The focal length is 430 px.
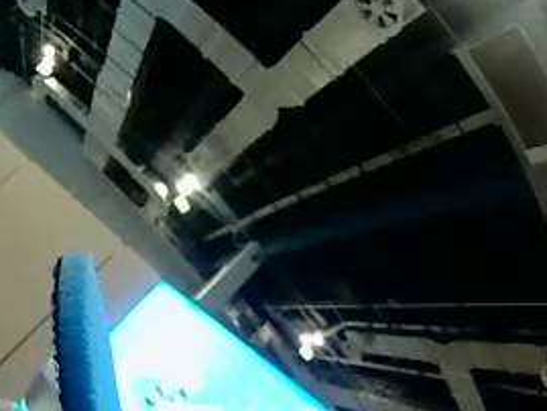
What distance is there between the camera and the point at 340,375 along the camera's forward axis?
8157mm

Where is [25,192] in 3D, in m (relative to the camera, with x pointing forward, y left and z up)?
(2.080, 1.323, 0.126)

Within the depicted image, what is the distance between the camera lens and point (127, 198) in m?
7.943

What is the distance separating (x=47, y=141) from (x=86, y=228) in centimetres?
643.3

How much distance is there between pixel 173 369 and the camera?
1.563 meters

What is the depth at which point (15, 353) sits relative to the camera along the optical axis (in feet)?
5.580

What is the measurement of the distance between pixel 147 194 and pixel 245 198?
2161mm

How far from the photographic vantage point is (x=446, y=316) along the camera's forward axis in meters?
5.817

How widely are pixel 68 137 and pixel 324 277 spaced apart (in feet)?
17.747

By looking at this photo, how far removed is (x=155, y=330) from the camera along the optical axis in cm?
166.4

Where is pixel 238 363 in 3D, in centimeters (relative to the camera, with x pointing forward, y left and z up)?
(156.9, 12.0, -59.7)

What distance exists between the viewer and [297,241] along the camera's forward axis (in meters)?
6.959

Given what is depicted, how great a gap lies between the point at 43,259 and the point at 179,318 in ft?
2.821

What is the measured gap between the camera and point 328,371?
8261 mm

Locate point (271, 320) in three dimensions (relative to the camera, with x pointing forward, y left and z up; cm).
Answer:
(835.1, 1.0, -223.9)

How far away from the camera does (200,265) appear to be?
826.3 cm
